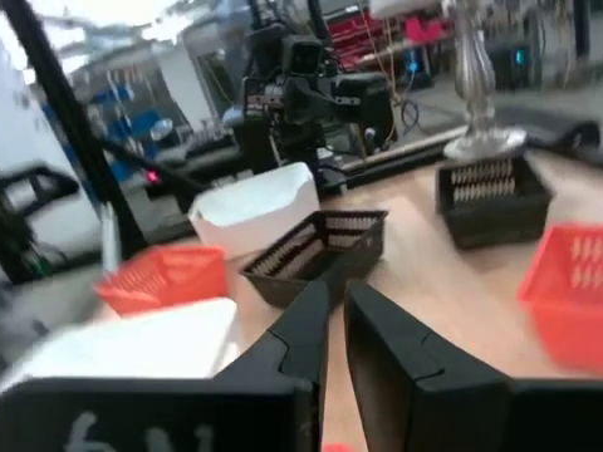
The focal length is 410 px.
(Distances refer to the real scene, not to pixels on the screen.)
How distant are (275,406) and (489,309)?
14.13 inches

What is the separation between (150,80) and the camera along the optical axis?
12.594 feet

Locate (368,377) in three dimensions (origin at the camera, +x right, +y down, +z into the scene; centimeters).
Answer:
(1.4, 3.2, 8.5)

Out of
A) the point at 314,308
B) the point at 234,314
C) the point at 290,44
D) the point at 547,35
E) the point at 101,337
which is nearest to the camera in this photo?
the point at 314,308

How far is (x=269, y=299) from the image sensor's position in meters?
0.461

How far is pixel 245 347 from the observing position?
407 millimetres

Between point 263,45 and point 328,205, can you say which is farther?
point 328,205

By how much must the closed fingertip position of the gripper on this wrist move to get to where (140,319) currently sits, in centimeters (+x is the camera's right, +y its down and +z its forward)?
(-15.8, 6.6, 25.8)

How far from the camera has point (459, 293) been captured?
14.93 inches

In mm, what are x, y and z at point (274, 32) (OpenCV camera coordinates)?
(-40, -288, 601)

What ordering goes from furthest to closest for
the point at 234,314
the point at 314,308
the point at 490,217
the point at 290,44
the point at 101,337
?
the point at 290,44
the point at 490,217
the point at 101,337
the point at 234,314
the point at 314,308

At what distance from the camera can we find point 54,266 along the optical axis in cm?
86.0

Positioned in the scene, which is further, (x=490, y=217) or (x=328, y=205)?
(x=328, y=205)

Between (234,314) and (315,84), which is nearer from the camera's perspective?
(234,314)

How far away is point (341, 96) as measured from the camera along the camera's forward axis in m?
0.614

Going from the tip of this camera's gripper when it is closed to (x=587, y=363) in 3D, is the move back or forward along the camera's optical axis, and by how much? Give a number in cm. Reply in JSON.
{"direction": "forward", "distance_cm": 16.1}

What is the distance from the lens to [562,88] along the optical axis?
3798 millimetres

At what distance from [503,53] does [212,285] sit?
4.357 m

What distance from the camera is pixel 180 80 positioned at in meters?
3.834

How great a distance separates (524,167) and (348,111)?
255mm

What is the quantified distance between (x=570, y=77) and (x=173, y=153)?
400.5 cm

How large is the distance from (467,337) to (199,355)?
0.773 ft

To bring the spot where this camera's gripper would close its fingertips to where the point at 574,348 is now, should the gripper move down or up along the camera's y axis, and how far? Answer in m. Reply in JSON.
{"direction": "down", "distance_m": 0.062}

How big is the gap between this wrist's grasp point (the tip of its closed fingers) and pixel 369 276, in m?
0.354

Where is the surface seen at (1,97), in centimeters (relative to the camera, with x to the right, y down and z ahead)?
(-268.8, -115.4, 358.8)

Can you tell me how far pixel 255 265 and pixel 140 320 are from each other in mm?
154

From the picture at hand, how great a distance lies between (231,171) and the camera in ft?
4.370
